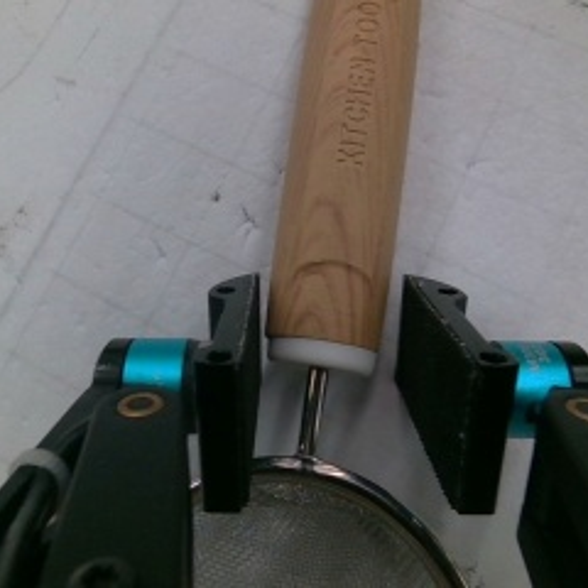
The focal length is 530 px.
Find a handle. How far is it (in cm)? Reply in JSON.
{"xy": [346, 184], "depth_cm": 8.9}
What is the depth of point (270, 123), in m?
0.121
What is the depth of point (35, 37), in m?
0.129
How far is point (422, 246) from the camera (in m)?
0.114
